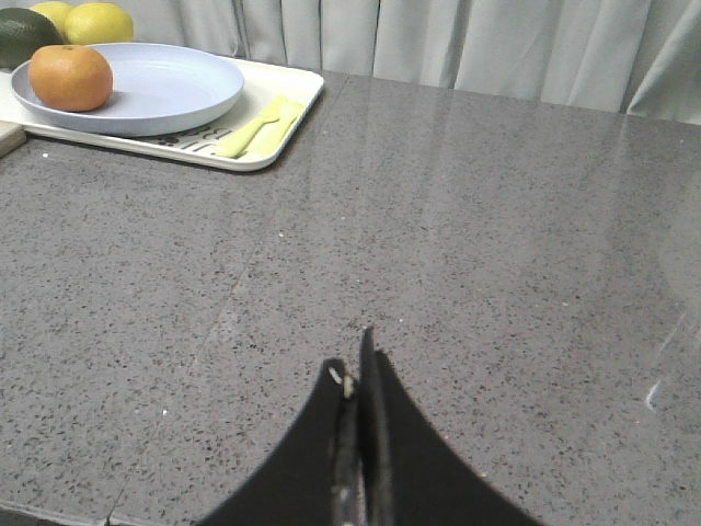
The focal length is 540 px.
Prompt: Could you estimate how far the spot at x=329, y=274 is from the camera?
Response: 383 mm

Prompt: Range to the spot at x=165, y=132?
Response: 508 mm

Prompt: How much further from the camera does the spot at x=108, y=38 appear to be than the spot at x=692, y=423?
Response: 355 mm

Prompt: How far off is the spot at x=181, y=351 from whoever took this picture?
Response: 313 mm

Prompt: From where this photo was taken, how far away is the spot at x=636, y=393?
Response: 321 mm

